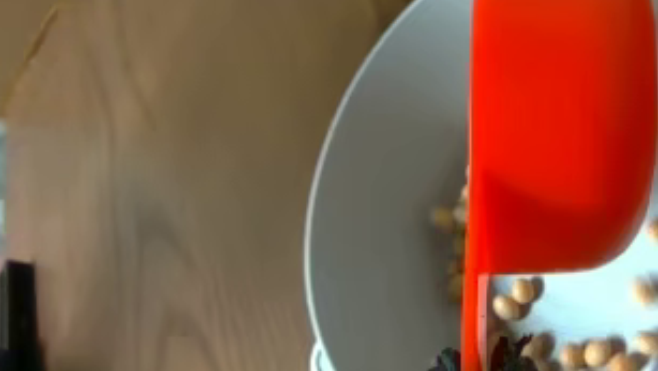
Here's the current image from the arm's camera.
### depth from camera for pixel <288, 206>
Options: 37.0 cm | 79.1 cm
37.0 cm

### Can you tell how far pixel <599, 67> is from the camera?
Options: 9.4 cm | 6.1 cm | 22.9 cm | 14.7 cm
9.4 cm

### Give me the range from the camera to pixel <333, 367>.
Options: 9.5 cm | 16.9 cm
16.9 cm

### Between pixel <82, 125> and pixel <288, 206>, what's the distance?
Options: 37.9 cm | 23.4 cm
37.9 cm

